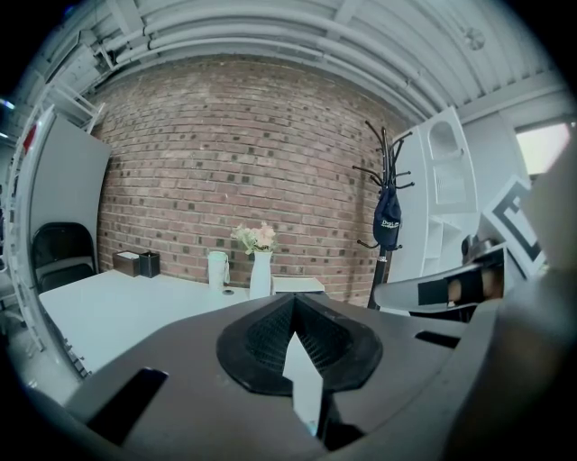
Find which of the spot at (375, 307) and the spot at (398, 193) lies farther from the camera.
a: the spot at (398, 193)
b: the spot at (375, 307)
a
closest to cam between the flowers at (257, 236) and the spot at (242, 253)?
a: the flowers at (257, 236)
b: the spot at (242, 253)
a
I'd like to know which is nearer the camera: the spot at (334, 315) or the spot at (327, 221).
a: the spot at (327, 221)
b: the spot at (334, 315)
b
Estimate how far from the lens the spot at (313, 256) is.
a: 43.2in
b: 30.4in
b
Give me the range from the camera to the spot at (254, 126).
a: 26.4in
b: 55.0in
a
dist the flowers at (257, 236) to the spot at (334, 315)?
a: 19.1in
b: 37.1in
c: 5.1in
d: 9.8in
a
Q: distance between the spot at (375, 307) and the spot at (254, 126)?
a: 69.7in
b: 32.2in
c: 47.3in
c
